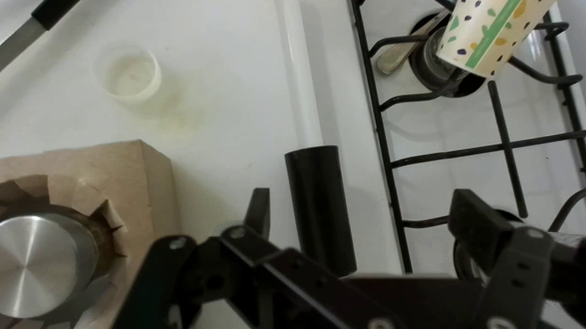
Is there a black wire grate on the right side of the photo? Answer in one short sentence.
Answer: Yes, there is a black wire grate on the right.
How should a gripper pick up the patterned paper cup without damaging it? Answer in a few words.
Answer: Grip gently to avoid crushing it.
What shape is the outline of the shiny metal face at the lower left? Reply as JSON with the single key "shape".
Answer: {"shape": "circle"}
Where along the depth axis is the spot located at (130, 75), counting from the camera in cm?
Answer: approximately 26.0 cm
